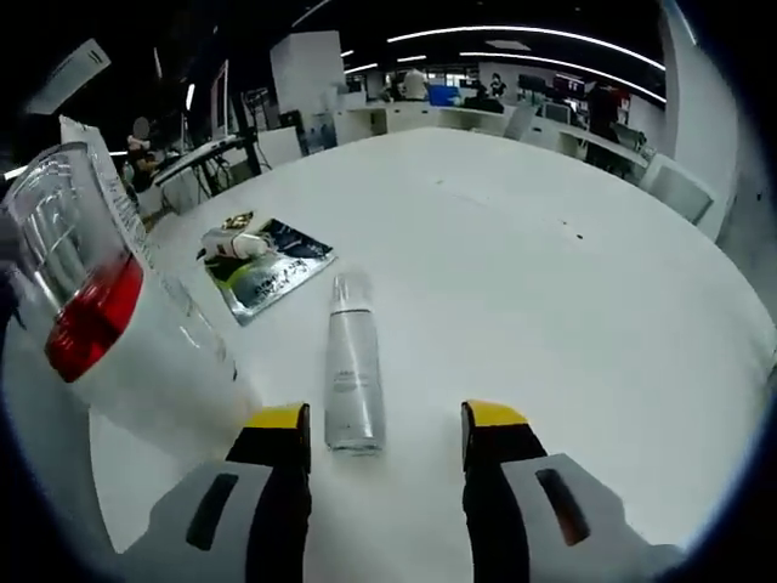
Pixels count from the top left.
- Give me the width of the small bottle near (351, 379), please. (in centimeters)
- 2.9 cm
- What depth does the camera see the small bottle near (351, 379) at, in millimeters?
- 125 mm
